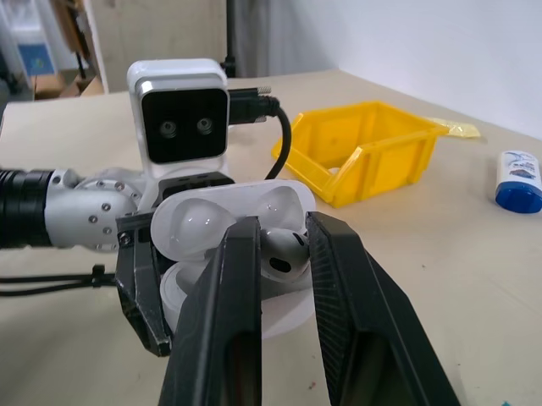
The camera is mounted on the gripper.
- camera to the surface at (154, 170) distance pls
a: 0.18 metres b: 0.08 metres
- a
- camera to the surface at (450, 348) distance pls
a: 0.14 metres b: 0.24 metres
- b
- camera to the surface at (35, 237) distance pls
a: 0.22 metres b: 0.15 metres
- a
